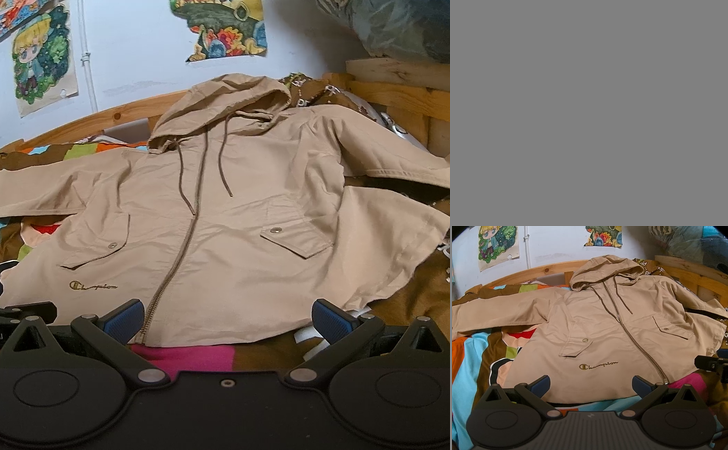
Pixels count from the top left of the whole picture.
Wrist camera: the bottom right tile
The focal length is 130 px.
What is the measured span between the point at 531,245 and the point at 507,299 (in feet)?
1.220

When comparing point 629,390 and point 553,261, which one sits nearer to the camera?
point 629,390

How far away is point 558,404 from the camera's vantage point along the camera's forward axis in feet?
0.609

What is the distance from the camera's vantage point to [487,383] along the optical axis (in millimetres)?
206

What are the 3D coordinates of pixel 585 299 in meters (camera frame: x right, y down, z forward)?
(-0.031, -0.177, 0.462)

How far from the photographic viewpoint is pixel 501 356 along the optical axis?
0.264 metres

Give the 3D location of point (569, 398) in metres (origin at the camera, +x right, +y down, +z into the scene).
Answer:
(-0.038, 0.085, 0.194)

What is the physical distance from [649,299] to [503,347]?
526 mm

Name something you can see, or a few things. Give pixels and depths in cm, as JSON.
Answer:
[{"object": "wooden headboard", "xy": [548, 271], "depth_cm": 53.0}, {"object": "beige hooded zip jacket", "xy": [607, 332], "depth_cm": 35.7}]

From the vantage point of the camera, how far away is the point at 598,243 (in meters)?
0.562

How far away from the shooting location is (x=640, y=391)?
0.389 ft

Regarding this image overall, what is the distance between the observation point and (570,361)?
0.840 feet

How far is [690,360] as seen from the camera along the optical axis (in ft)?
0.767

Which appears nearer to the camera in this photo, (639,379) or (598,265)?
(639,379)

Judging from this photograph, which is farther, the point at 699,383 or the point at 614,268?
the point at 614,268

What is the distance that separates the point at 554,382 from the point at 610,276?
0.517 metres

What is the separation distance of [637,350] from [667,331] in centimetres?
13.9

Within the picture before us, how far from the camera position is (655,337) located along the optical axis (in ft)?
1.051
